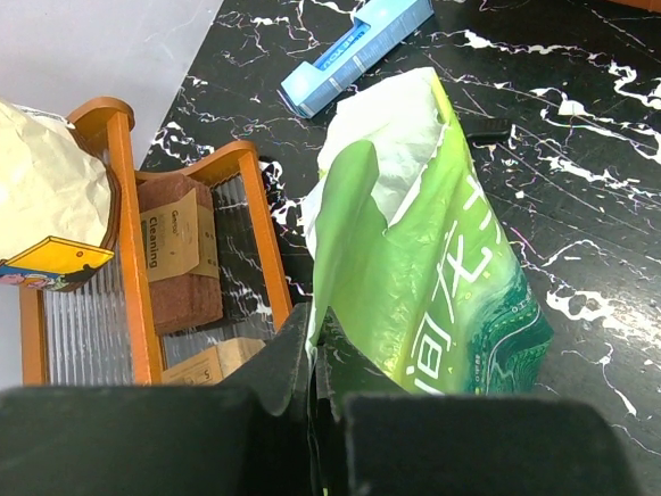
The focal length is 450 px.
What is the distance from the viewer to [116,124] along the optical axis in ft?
1.21

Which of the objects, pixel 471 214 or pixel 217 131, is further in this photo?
pixel 217 131

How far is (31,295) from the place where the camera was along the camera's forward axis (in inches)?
14.62

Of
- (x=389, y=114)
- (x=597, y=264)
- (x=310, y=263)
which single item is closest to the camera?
(x=389, y=114)

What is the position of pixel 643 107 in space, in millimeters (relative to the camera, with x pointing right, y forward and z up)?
(239, 344, 107)

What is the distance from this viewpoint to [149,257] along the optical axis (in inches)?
17.11

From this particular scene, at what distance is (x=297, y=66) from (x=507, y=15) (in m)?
0.22

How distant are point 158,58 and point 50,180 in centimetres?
31.8

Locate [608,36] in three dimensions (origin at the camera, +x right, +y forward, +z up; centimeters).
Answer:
(22.4, 36.5, 17.1)

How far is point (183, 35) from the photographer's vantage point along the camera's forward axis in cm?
55.6

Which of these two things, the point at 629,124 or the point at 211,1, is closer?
the point at 629,124

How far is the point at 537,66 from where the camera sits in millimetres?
385

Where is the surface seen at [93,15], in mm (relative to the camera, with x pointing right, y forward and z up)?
(-250, 464, 246)

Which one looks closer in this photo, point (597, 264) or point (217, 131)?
point (597, 264)

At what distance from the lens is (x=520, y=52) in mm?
393

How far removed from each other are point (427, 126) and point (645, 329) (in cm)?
24.4

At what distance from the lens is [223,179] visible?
1.655 ft

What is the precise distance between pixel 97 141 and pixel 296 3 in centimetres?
28.8

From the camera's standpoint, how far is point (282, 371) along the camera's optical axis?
0.288ft

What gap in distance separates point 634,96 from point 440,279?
0.899 feet

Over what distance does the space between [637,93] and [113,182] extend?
0.41 metres

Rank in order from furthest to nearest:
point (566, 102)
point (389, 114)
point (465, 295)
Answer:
point (566, 102) > point (465, 295) > point (389, 114)

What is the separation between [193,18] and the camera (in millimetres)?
558
